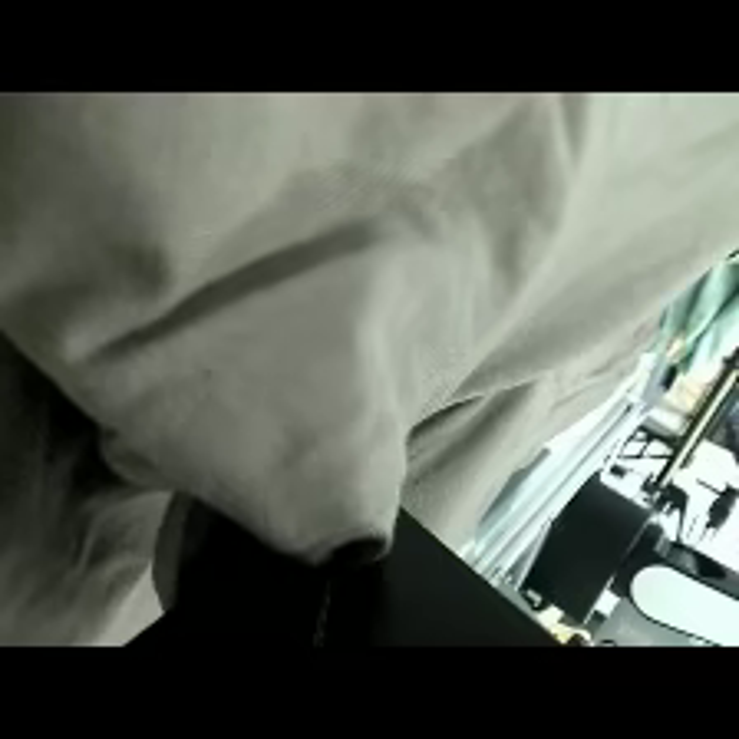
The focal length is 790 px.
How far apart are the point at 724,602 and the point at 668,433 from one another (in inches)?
98.49

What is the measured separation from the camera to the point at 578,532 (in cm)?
76.6

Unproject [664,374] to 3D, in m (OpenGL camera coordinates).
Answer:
(0.432, 0.011, -1.067)

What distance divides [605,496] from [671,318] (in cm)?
22.5

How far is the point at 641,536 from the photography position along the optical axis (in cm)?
75.5

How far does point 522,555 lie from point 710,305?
0.37m

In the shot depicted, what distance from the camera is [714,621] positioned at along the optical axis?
721 mm

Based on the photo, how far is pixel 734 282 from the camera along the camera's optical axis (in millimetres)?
855

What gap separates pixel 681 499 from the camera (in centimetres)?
299.1

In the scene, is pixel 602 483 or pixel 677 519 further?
pixel 677 519

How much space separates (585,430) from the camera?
76.7cm

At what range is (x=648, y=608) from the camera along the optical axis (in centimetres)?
74.4

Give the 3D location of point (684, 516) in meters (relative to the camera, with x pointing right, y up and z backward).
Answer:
(1.267, -0.500, -2.949)

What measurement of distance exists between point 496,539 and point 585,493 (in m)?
0.17

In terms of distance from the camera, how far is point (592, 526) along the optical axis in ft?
2.50

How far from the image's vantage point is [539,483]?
27.41 inches

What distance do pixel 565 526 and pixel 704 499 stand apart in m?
2.52

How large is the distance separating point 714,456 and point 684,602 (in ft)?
8.32

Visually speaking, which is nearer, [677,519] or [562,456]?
[562,456]

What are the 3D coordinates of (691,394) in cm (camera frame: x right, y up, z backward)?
(130.5, -4.5, -298.1)
